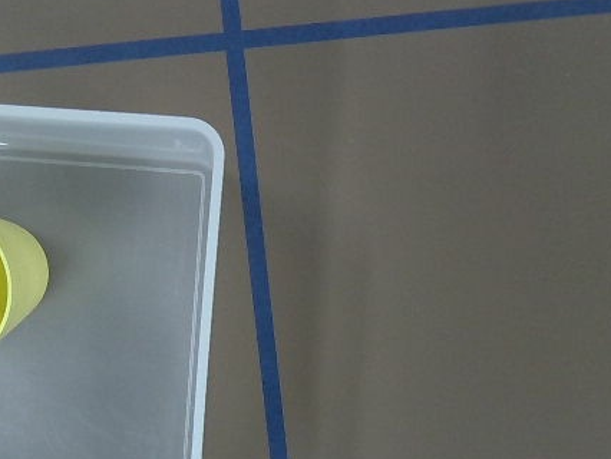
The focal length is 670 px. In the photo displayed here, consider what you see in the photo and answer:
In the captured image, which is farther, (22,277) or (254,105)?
(254,105)

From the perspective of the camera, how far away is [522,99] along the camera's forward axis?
0.375 metres

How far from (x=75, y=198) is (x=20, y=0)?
0.361 feet

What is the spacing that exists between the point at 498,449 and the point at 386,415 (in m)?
0.067

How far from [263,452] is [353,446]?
5.1 cm

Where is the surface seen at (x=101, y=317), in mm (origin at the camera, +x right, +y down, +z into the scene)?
(-113, 49, 363)

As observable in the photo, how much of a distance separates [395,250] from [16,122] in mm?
204

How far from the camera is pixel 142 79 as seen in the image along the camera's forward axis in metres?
0.362

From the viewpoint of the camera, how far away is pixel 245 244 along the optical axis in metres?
0.367

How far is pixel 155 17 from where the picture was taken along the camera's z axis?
36.2 centimetres

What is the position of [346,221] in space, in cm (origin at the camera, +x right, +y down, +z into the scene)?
(2.2, -0.4, 37.1)

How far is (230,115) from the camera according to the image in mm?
366

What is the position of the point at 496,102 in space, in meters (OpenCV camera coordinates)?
(0.105, -0.070, 0.374)

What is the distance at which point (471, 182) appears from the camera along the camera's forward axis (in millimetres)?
374

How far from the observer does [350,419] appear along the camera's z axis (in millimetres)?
373

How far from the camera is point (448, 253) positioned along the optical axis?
374 millimetres

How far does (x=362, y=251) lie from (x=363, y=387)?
0.076 meters

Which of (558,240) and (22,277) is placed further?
(558,240)

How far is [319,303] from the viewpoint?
37.0 cm

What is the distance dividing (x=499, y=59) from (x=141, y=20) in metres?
0.196
